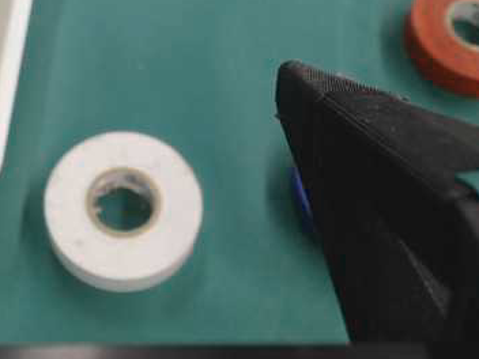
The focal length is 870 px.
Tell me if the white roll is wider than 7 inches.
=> no
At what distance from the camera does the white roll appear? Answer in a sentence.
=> Seen from the camera, the white roll lies at a depth of 15.8 inches.
